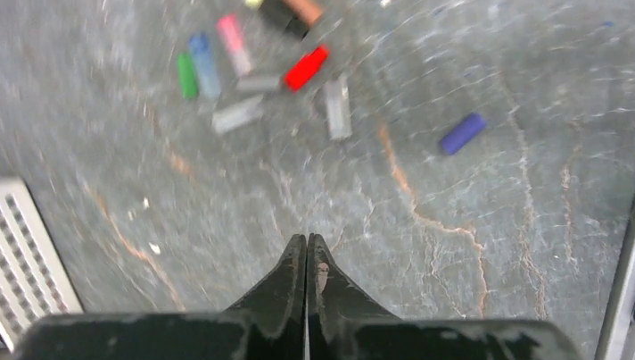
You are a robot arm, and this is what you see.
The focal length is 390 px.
Query: Please give distance of pixel (x=475, y=329) from pixel (x=492, y=97). (Unit: millimetres)
Result: Roughly 250 mm in a straight line.
Query: Of pixel (x=475, y=329) and pixel (x=492, y=97), which has the smaller depth?
Result: Pixel (x=475, y=329) is in front.
Query: What's the depth of pixel (x=205, y=26) in this frame (millimetres)?
Result: About 275 mm from the camera.
Query: What distance is pixel (x=565, y=203) from the camera at (millimetres)?
Result: About 268 mm.
Query: In three-dimensional space, how far apart are pixel (x=565, y=203) and pixel (x=630, y=205) (millimetres)?
Result: They're about 40 mm apart.
